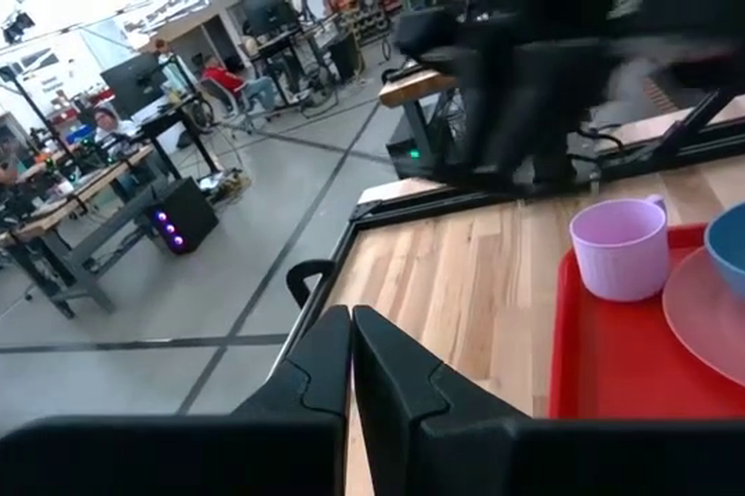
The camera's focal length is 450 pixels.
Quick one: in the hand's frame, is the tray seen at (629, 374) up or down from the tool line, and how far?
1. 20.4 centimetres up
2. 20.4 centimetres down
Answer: 2.
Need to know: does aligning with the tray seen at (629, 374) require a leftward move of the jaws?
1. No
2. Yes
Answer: 1.
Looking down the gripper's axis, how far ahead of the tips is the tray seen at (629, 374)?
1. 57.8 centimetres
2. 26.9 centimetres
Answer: 2.
